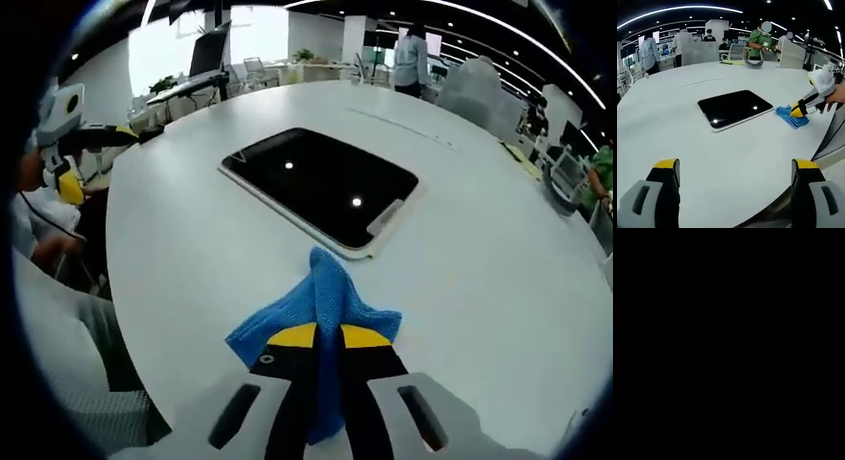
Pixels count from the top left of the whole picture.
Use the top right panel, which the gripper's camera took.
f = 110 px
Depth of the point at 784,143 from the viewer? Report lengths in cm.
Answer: Roughly 24.3 centimetres from the viewpoint.
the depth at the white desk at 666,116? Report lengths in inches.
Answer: It's roughly 12.3 inches from the lens.
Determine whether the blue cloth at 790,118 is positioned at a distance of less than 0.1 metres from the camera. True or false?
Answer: False
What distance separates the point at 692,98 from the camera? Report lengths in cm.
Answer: It's 40.6 centimetres away.
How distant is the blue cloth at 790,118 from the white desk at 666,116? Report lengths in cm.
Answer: I'd say 41.4 centimetres.
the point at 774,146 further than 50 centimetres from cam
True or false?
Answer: False
